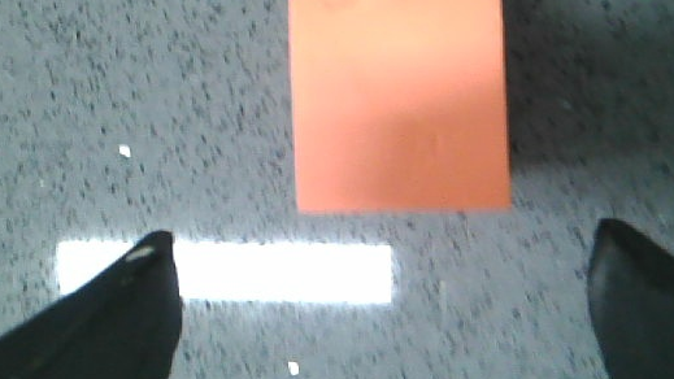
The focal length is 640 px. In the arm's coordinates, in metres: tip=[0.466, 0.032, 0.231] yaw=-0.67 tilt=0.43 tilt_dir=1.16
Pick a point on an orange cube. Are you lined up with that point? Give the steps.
Orange cube: at (400, 120)
Where the gripper would land: (422, 226)
Gap right in the image ≈ -0.005 m
Gap up in the image ≈ 0.029 m
Image right, in the arm's axes = (cos(yaw), sin(yaw)) = (cos(-0.67), sin(-0.67)) = (0.784, -0.621)
Image up, in the arm's axes = (-sin(yaw), cos(yaw)) = (0.621, 0.784)
Move = gap right × image right + gap up × image up = -0.005 × (0.784, -0.621) + 0.029 × (0.621, 0.784) = (0.014, 0.026) m
Goal = tip + move = (0.466, 0.032) + (0.014, 0.026) = (0.480, 0.058) m
Distance to move = √(0.014² + 0.026²) = 0.030 m
Lined up (within 0.02 m)? 0.030 ≥ 0.02, so no
